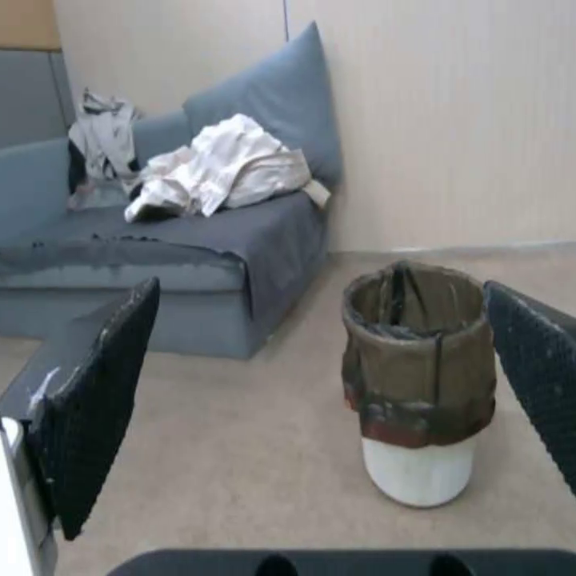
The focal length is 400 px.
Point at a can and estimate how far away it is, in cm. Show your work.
Position in the image: (419, 382)
Opposite edges: (342, 384), (496, 384)
Apparent size = 496 - 342 = 154 px
True size ~ 24.2 cm
Depth = focal length * true size / apparent size = 400 * 24.2 / 154 = 62.9 cm
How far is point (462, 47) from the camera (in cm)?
141.0
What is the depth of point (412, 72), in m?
1.486
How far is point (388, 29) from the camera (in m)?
1.477
